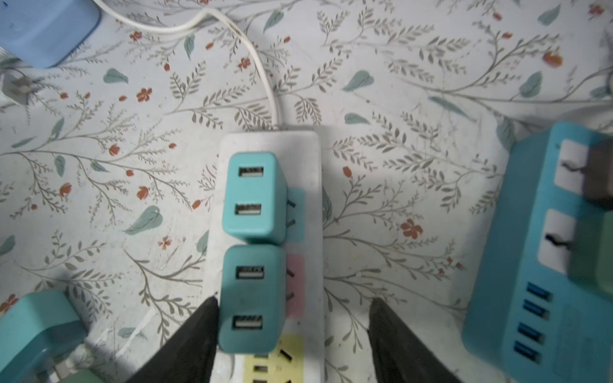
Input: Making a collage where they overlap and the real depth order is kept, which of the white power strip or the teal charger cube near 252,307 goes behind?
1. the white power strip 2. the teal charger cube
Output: 1.
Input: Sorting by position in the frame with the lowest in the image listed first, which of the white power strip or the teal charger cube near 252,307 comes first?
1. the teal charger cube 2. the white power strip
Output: 1.
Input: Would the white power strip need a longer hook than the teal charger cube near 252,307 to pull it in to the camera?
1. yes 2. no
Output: 1.
